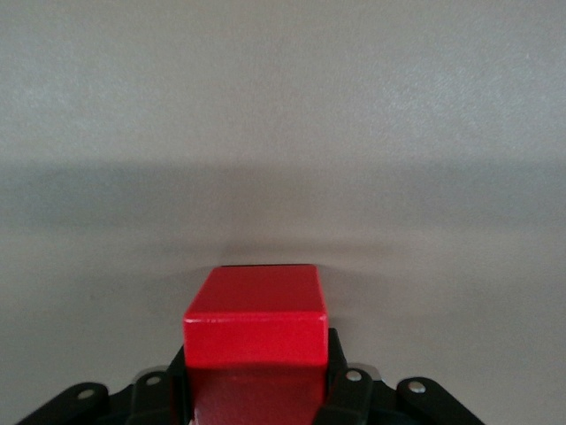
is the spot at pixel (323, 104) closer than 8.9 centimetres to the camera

No

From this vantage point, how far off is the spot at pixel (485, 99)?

14.5 centimetres

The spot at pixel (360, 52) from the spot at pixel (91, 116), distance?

11.8 centimetres

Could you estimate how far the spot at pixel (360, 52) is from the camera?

14.2 centimetres

